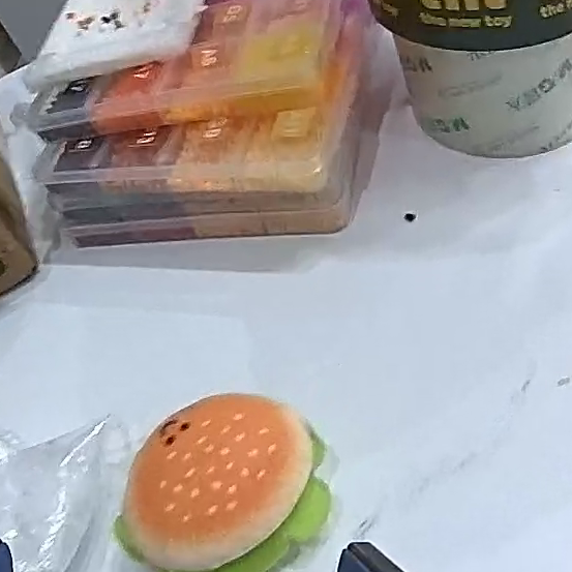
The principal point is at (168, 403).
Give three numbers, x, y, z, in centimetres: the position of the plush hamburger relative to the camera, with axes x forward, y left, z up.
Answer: (20.9, -1.4, -3.5)
